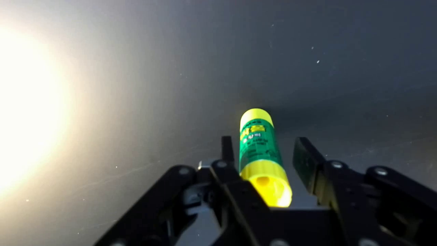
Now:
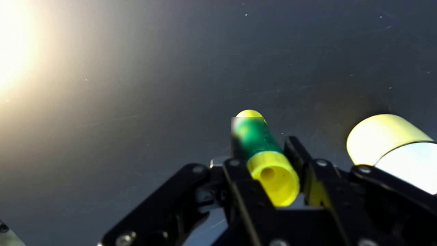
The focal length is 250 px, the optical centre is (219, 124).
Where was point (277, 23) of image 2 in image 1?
[365, 66]
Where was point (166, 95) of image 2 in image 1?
hidden
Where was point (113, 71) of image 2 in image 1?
[148, 153]
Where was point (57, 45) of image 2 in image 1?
[78, 132]
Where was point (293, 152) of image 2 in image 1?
on the gripper
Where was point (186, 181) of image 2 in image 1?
on the gripper
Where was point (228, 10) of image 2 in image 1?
[293, 59]
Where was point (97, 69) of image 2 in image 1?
[128, 154]
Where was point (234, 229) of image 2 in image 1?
on the gripper
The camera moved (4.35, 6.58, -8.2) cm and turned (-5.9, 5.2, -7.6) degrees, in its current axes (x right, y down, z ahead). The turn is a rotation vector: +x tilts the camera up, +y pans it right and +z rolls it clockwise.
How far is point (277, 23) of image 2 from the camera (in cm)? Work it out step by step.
Same point in image 1: (365, 66)
Lens distortion: small
With the camera's turn undone = (365, 66) rotated by (5.9, -5.2, 7.6) degrees = (347, 60)
Shift in x = 347 - 277 = 70 px
Pixels from centre = 347 - 219 = 128 px
Depth = (focal length * move right - pixels from centre * move ahead) / shift = (250 * 4.35 - 128 * (-8.2)) / 70 = (1087.5 - (-1049.6)) / 70 = 2137.1 / 70 = 30.5 cm
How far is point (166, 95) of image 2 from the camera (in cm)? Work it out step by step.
Same point in image 1: hidden, so can't triangulate
Depth: about 36.2 cm
